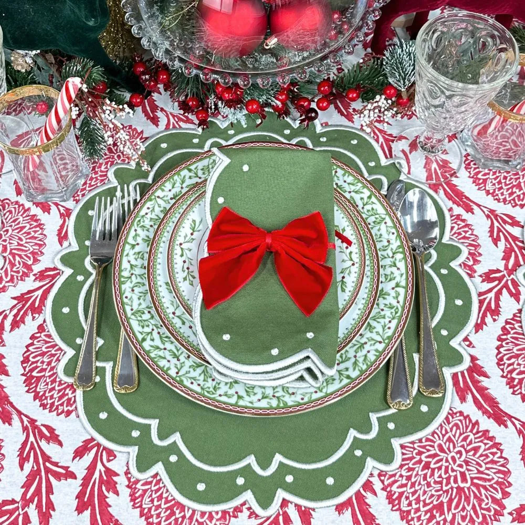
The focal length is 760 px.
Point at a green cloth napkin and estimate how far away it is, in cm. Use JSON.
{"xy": [264, 293], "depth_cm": 62.9}
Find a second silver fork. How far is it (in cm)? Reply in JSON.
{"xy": [125, 349], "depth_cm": 68.3}
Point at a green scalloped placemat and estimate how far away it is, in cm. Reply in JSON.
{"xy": [255, 443], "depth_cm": 66.1}
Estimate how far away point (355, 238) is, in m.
0.691
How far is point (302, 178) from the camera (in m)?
0.666
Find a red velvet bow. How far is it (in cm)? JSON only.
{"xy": [250, 251], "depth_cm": 63.4}
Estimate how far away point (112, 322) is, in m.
0.703
